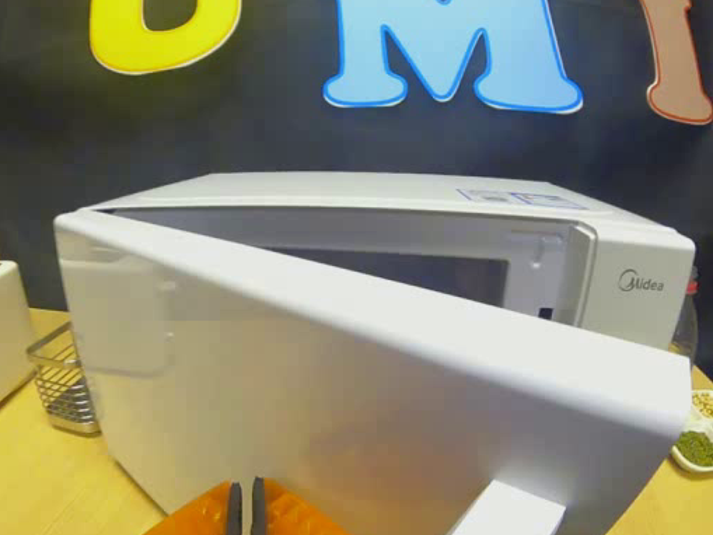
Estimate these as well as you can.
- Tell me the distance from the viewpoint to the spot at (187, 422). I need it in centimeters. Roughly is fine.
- 19 centimetres
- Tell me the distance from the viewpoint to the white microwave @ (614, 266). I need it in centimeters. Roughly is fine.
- 21 centimetres
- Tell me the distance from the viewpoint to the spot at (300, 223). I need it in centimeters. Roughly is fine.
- 24 centimetres
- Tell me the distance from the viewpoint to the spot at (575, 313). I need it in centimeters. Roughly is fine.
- 22 centimetres
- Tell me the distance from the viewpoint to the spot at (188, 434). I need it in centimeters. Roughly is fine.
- 19 centimetres
